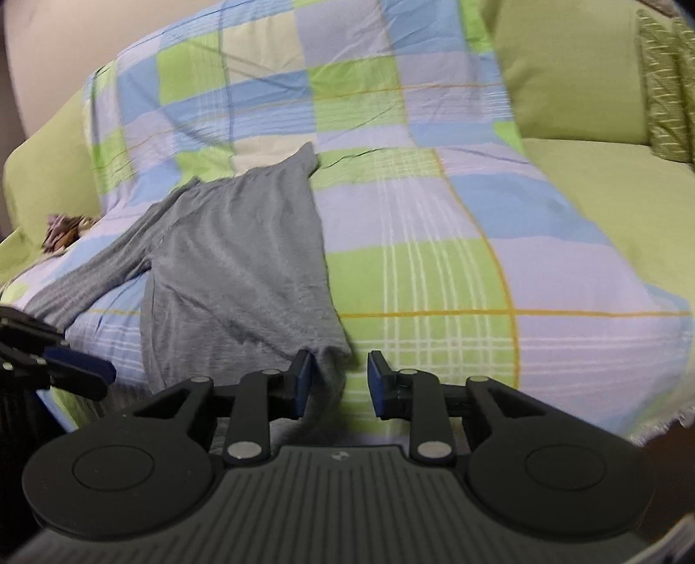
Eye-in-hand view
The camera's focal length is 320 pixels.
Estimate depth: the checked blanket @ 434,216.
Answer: The checked blanket @ 434,216 sits about 10.1 inches away.
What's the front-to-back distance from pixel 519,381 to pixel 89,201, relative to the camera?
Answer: 24.4 inches farther.
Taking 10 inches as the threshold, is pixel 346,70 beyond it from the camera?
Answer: Yes.
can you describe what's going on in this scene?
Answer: a black gripper with its jaws open is in front of a light green sofa covered partly by a patchwork-style checked cloth in blue, green and lilac. a grey garment is draped over the cloth on the left side. there are patterned cushions at the far right and a small crumpled bit of fabric at the far left.
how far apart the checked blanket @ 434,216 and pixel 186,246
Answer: Roughly 9.9 inches.
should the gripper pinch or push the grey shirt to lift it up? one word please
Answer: pinch
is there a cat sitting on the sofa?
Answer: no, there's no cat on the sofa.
